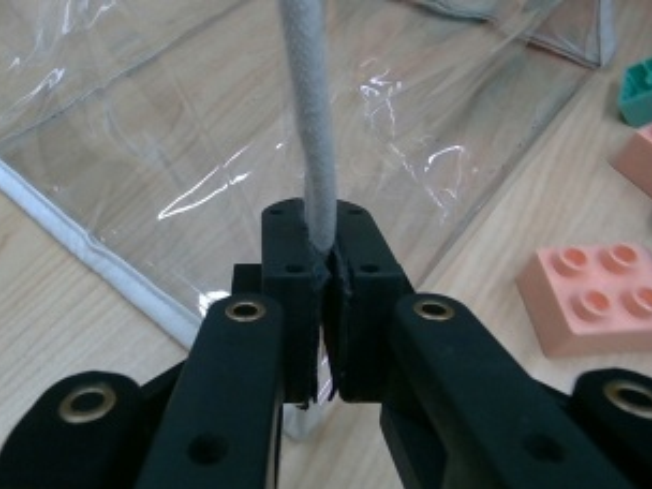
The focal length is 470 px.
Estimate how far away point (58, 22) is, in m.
0.281
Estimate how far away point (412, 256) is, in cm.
17.8
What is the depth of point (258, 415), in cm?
5.7
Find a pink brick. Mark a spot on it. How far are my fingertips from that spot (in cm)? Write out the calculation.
Where the fingertips would meet: at (303, 237), depth: about 10.8 cm
Pink brick: at (599, 299), depth: about 14.5 cm
Ahead = object depth - fingertip depth = 14.5 - 10.8 = 3.7 cm
Right of the fingertips: about 9.5 cm
Down from the fingertips: about 1.8 cm
Distance = sqrt(ahead^2 + right^2 + down^2) = sqrt(3.7^2 + 9.5^2 + 1.8^2) = 10.4 cm
